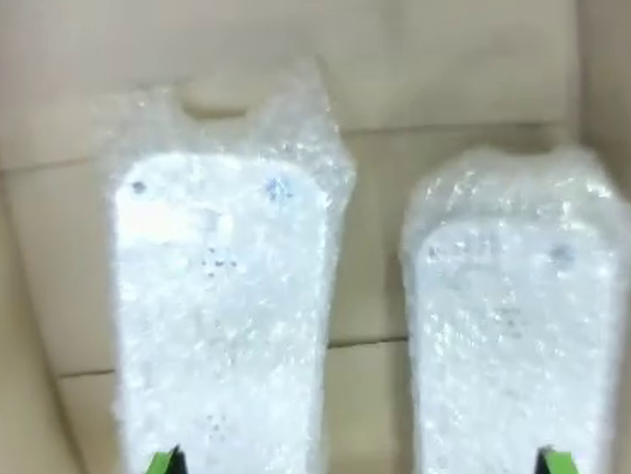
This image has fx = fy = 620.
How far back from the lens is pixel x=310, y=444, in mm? Approximately 227 mm
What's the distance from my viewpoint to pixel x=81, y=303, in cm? Approximately 26.0 cm
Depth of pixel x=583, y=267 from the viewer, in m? Approximately 0.195 m
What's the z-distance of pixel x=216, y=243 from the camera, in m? Approximately 0.201 m
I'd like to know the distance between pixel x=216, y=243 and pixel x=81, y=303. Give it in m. Approximately 0.096 m
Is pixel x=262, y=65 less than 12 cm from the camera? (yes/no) No
